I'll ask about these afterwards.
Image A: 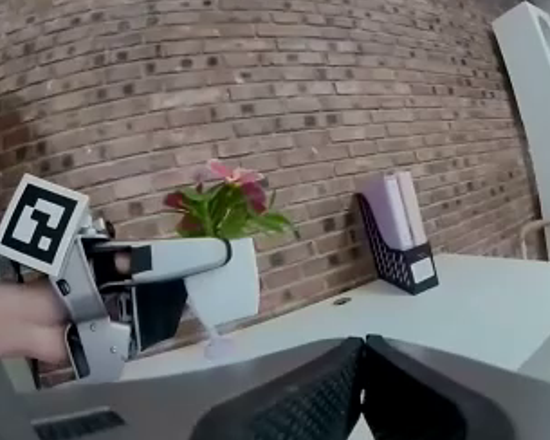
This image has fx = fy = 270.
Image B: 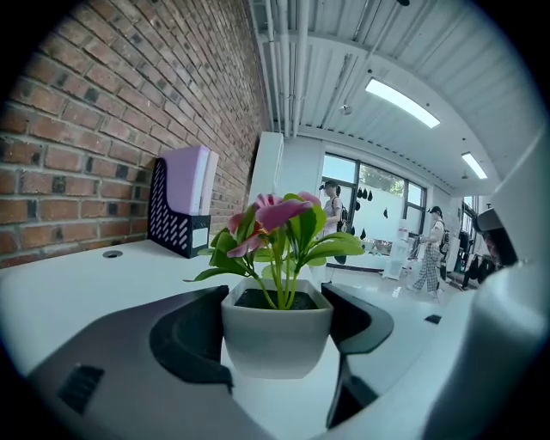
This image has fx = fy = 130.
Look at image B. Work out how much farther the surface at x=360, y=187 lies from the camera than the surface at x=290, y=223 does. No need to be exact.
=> 266 cm
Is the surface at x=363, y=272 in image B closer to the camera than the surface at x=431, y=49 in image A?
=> no
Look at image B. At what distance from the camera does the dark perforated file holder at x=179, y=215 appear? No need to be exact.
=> 33 cm
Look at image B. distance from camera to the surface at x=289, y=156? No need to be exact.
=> 252 cm
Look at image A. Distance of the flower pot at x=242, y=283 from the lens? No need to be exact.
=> 26 cm
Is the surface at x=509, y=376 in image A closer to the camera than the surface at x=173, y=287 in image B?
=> yes
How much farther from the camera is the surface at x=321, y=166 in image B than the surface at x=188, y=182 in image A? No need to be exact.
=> 168 cm
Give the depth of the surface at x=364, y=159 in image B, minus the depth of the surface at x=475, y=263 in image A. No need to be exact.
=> 190 cm
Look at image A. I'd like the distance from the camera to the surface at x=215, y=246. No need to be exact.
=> 24 cm
